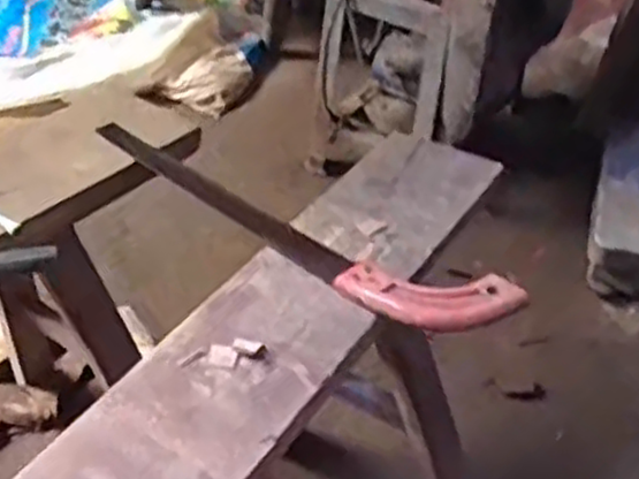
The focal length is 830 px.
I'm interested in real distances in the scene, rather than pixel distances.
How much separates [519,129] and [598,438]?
763mm

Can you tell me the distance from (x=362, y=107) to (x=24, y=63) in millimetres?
792

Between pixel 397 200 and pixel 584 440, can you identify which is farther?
pixel 584 440

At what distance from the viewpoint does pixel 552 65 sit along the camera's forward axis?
1.685 meters

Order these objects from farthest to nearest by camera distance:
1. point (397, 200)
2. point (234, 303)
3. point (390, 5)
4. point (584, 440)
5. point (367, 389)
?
point (390, 5)
point (584, 440)
point (367, 389)
point (397, 200)
point (234, 303)

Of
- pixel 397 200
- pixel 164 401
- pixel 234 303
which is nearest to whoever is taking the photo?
pixel 164 401

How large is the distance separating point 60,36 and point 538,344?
4.301 ft

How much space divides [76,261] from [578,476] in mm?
743

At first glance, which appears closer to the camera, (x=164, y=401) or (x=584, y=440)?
(x=164, y=401)

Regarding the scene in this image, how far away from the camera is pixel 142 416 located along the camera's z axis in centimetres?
60.0

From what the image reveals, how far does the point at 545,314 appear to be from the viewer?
4.464ft

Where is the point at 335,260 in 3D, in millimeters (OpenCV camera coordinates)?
(14, 19, 736)

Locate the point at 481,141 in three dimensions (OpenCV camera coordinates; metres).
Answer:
(0.347, -0.210, 1.771)

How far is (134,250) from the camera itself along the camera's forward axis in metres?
1.528

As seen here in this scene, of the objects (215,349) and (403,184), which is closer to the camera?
(215,349)

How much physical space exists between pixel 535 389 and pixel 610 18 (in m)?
0.922

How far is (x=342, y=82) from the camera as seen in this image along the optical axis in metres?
1.668

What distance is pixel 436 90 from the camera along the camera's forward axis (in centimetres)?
139.1

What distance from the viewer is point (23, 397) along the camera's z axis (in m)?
1.176

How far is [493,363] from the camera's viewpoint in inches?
50.29

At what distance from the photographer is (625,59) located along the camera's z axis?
1.742m

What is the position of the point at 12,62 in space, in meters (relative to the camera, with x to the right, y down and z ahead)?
(-0.687, -0.395, 1.841)

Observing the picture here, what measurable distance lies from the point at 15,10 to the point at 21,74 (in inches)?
10.88
